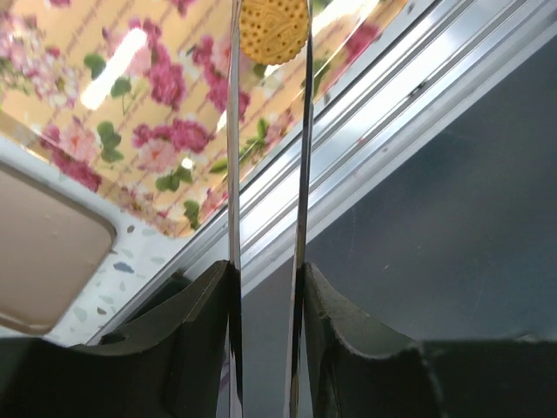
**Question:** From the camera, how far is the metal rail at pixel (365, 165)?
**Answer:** 0.319 m

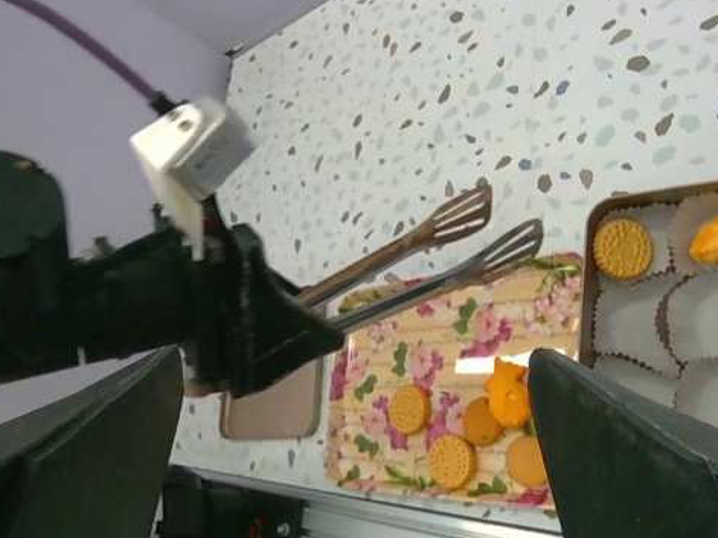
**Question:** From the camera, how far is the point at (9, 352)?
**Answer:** 0.264 m

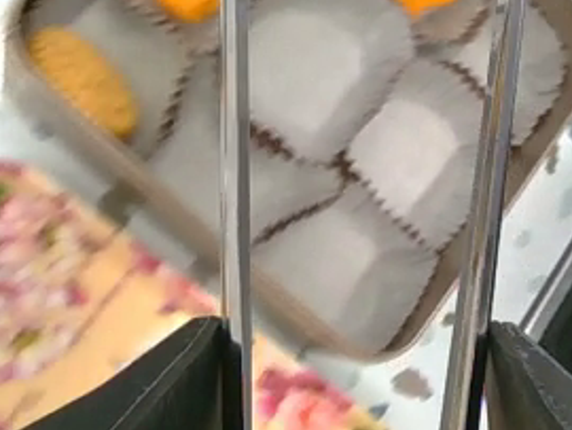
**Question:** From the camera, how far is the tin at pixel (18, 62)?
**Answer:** 0.272 m

